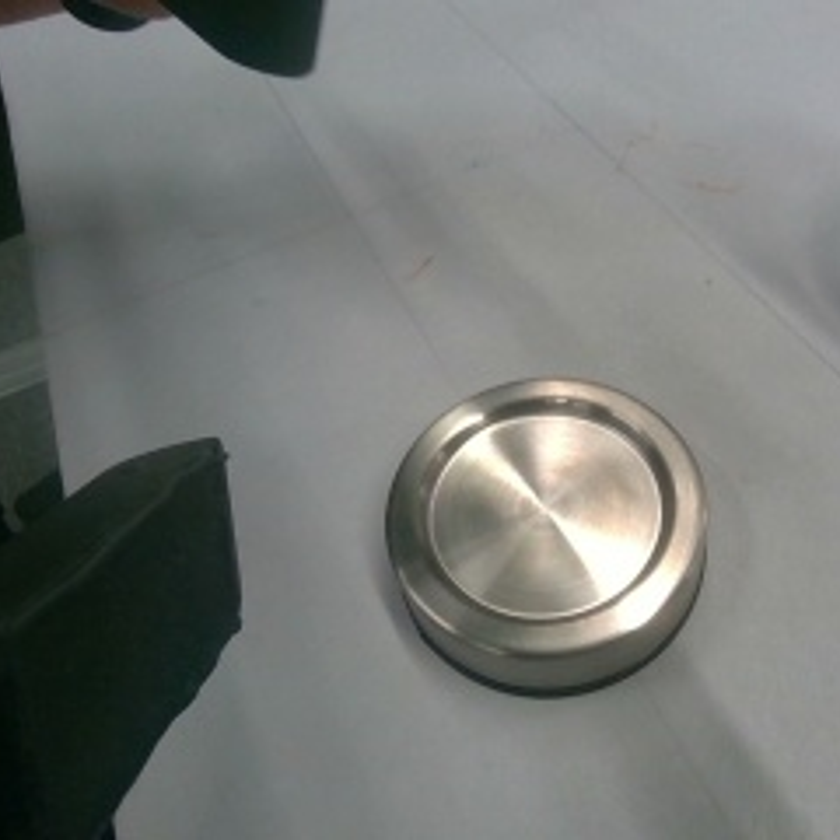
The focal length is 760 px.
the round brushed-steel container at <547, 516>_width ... 70 mm
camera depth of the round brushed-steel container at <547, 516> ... 169 mm
